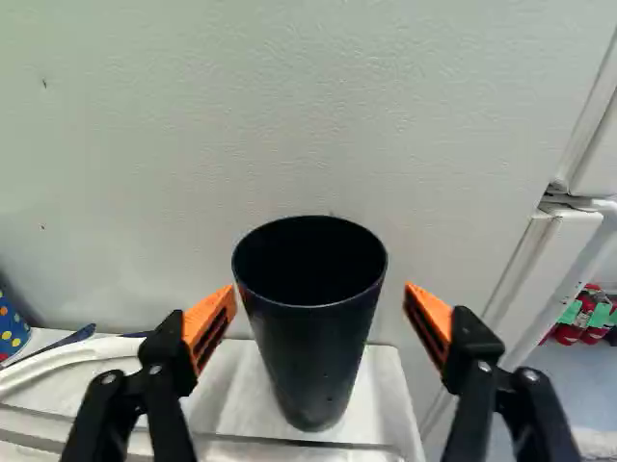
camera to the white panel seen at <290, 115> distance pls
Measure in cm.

14.9

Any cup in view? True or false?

true

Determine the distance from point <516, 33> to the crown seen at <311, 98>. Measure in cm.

not in frame

